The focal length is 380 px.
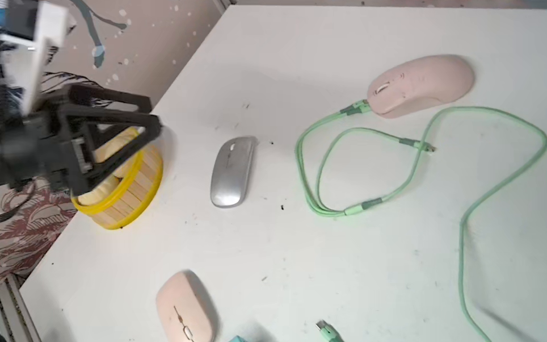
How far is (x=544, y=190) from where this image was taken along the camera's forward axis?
40.3cm

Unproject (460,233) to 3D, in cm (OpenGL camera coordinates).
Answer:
(17.3, -5.5, -40.6)

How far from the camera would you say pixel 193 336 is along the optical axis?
1.441 feet

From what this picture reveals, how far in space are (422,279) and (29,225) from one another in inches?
27.35

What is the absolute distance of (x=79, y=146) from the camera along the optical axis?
279mm

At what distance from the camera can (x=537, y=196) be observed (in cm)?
40.2

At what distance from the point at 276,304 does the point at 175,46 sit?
604 millimetres

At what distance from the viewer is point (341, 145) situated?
0.52 metres

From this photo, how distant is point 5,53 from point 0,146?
0.228 ft

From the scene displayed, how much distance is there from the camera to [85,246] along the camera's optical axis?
2.086 ft

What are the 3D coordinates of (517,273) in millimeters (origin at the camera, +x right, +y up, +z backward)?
(204, -82, -376)

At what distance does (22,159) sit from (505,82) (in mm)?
499

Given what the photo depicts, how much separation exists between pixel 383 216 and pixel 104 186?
1.423ft

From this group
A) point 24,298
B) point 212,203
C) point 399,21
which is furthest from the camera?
point 24,298

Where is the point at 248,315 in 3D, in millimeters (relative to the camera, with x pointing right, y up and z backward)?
(-33, -157, -451)

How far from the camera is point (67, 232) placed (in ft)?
2.23

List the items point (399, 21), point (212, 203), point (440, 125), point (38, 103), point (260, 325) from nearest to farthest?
point (38, 103), point (260, 325), point (440, 125), point (212, 203), point (399, 21)

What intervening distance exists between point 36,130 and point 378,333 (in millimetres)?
350

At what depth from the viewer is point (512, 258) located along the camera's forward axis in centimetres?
38.3

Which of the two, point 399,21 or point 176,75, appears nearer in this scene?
point 399,21

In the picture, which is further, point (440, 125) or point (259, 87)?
point (259, 87)

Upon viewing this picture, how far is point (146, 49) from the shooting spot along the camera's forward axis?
0.78m

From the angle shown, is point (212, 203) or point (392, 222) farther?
point (212, 203)
